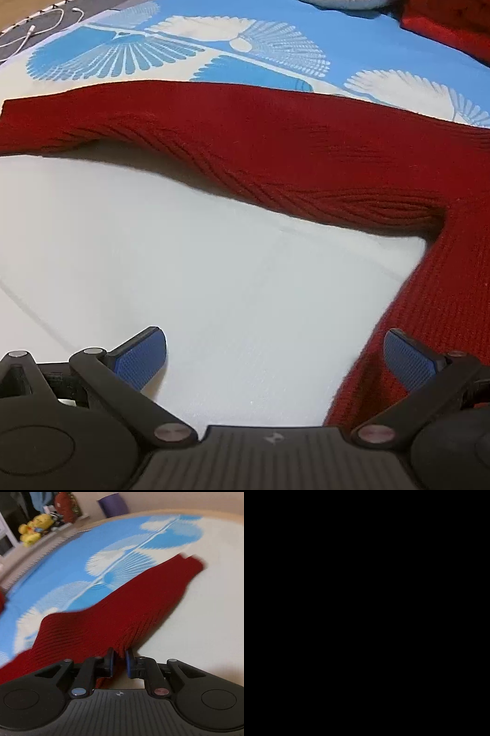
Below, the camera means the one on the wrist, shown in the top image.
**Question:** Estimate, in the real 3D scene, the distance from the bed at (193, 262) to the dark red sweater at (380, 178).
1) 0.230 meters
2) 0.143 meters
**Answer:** 2

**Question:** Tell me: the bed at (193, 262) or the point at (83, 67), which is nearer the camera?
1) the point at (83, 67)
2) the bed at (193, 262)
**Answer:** 2

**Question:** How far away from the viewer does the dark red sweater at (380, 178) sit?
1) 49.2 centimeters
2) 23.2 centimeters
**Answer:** 2

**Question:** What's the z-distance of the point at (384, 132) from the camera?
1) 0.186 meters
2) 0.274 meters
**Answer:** 2

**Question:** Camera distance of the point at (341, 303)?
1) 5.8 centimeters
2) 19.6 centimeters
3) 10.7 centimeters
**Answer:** 2

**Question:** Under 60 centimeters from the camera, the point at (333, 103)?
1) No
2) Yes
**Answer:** 2

